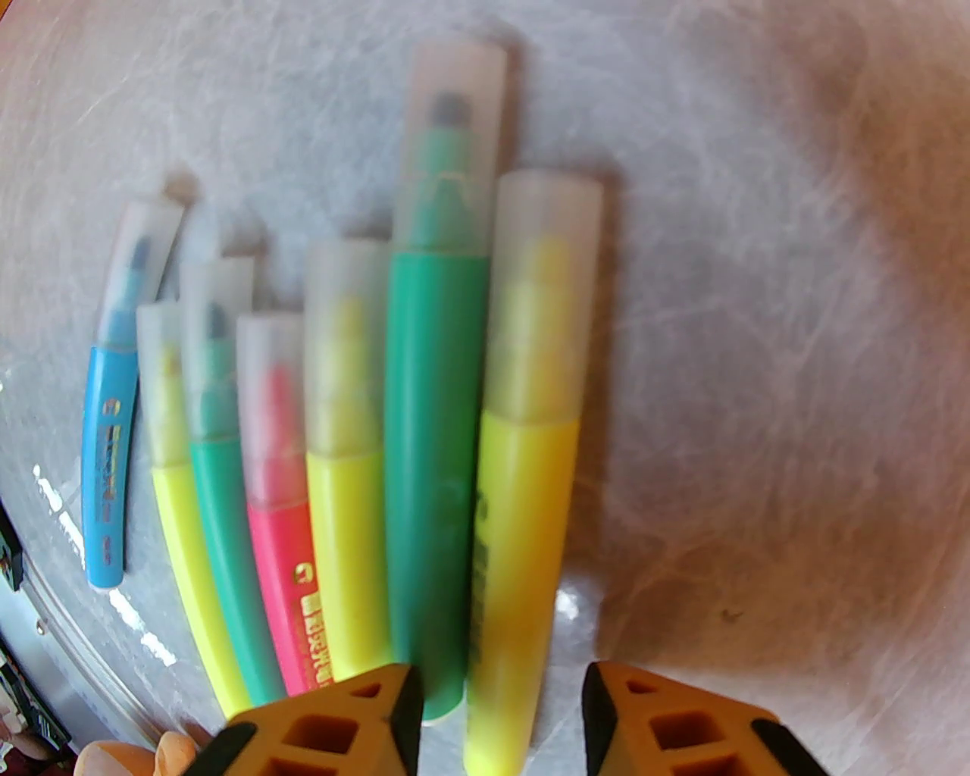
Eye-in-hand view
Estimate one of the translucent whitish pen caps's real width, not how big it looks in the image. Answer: approximately 15 mm
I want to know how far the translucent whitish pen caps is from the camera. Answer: approximately 71 mm
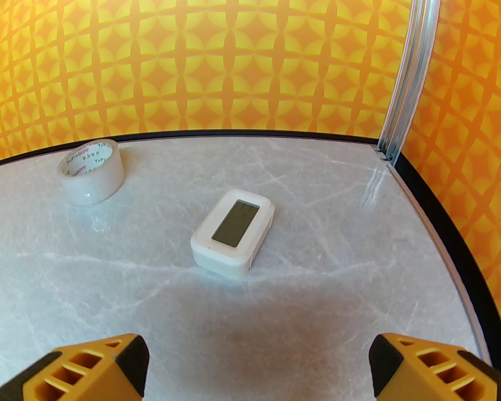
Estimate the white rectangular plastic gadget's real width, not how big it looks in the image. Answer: approximately 56 mm
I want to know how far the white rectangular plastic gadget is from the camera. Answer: approximately 230 mm
